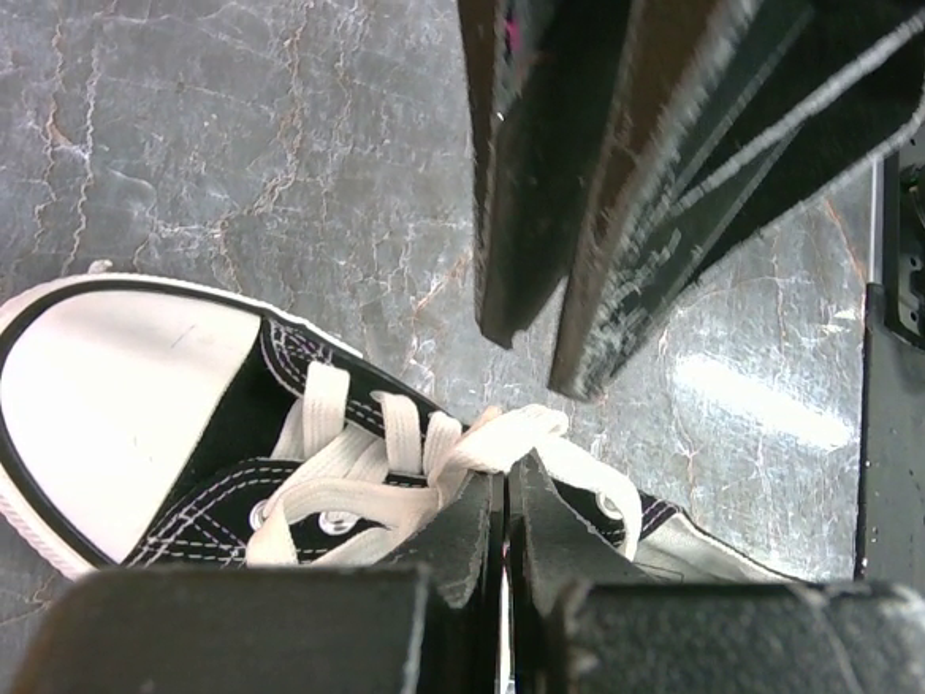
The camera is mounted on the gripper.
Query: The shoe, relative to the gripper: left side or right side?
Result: left
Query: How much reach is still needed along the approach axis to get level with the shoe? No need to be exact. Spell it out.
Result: seven millimetres
